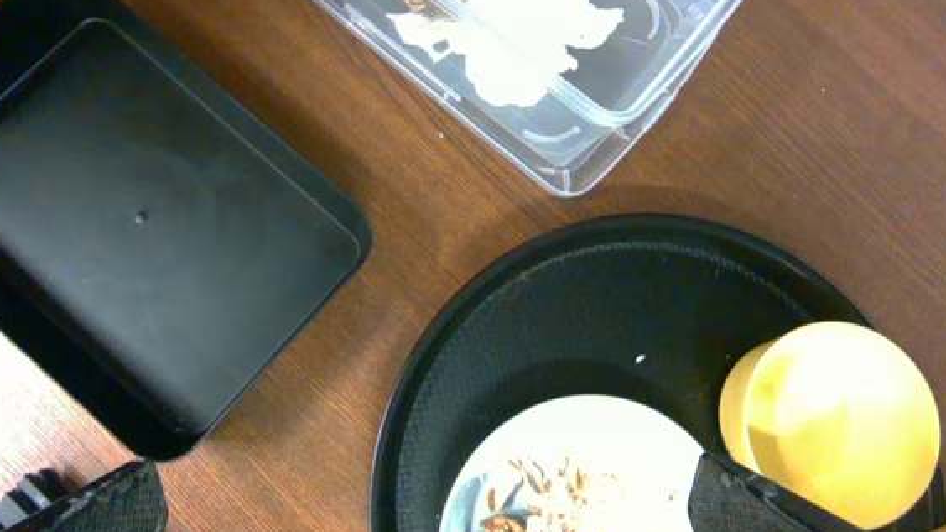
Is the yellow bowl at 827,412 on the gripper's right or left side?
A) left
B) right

B

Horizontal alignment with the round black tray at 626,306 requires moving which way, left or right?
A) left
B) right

B

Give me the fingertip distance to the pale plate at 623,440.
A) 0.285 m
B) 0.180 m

A

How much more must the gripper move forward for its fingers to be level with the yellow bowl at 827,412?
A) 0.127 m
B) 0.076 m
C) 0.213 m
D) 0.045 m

C

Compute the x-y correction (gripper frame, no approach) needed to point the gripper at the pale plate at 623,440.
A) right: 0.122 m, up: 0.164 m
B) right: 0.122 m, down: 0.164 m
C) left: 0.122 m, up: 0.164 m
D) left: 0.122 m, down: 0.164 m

B

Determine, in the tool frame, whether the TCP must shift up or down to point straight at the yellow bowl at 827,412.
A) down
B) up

A

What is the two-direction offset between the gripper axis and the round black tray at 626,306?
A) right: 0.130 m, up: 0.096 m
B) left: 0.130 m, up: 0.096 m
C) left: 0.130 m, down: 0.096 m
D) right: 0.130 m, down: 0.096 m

D

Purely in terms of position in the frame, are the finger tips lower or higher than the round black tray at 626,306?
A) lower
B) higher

A

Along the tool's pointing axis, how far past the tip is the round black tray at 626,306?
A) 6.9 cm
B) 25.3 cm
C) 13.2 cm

B

